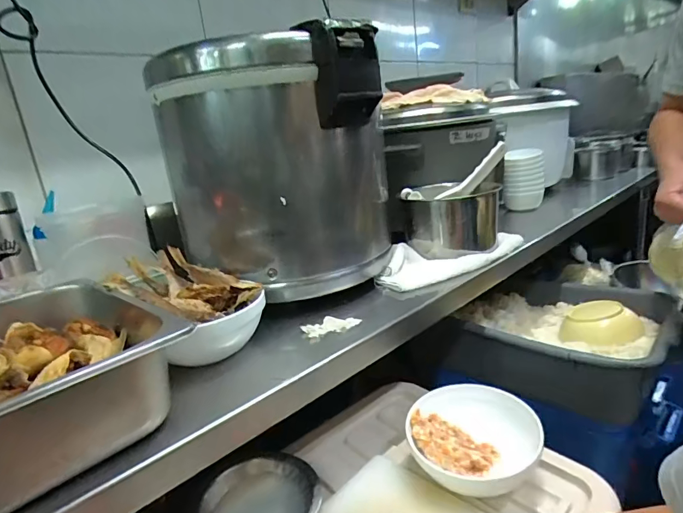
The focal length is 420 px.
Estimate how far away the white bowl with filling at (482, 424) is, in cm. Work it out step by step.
Endpoints: (406, 438), (544, 438)
Real span ~ 18.2 cm
Apparent span = 544 - 406 = 138 px
Depth = focal length * real span / apparent span = 420 * 18.2 / 138 = 55.4 cm
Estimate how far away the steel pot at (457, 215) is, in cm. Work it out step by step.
Endpoints: (403, 220), (498, 220)
Real span ~ 18.6 cm
Apparent span = 498 - 403 = 95 px
Depth = focal length * real span / apparent span = 420 * 18.6 / 95 = 82.2 cm
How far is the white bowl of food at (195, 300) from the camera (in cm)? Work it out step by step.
Endpoints: (131, 257), (220, 361)
Real span ~ 18.1 cm
Apparent span = sqrt((220 - 131)**2 + (361 - 257)**2) = 137 px
Depth = focal length * real span / apparent span = 420 * 18.1 / 137 = 55.5 cm
